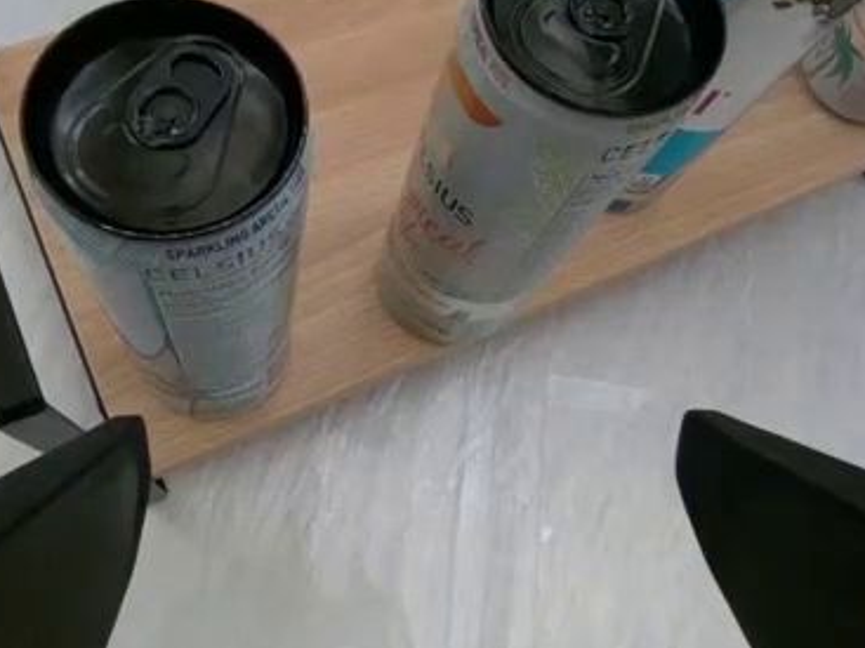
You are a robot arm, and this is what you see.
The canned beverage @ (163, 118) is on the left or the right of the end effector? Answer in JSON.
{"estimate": "left"}
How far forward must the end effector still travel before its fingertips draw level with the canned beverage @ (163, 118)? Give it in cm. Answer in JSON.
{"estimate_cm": 5.6}
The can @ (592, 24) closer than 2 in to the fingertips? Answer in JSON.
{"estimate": false}
